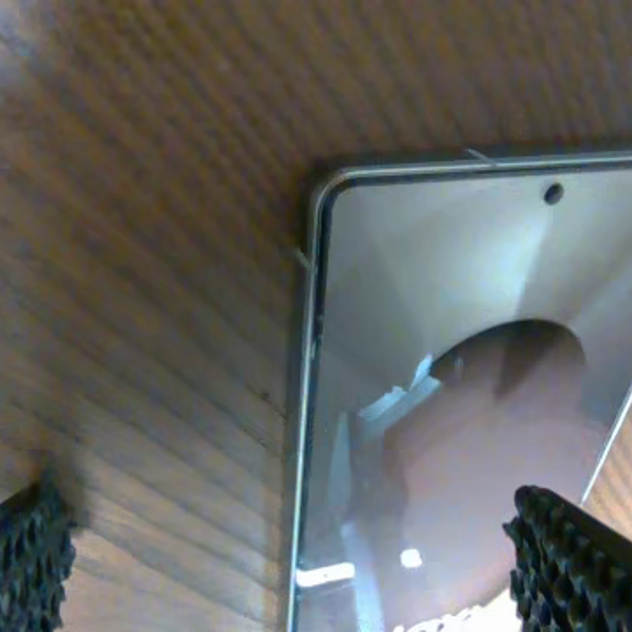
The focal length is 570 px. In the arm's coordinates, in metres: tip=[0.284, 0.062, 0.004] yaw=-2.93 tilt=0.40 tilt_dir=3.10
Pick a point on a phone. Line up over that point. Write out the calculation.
Phone: at (501, 264)
Going straight down, the gripper lands at: (265, 449)
Offset right in the image ~ 0.039 m
Offset up in the image ~ 0.036 m
Image right, in the arm's axes = (cos(yaw), sin(yaw)) = (cos(-2.93), sin(-2.93)) = (-0.978, -0.210)
Image up, in the arm's axes = (-sin(yaw), cos(yaw)) = (0.210, -0.978)
Move = offset right * image right + offset up * image up = 0.039 * (-0.978, -0.210) + 0.036 * (0.210, -0.978) = (-0.031, -0.043) m
Target = tip + move = (0.284, 0.062) + (-0.031, -0.043) = (0.253, 0.019) m
Distance to move = sqrt((-0.031)**2 + (-0.043)**2) = 0.053 m
Lined up before moving (within 0.02 m)? 0.053 >= 0.02, so no
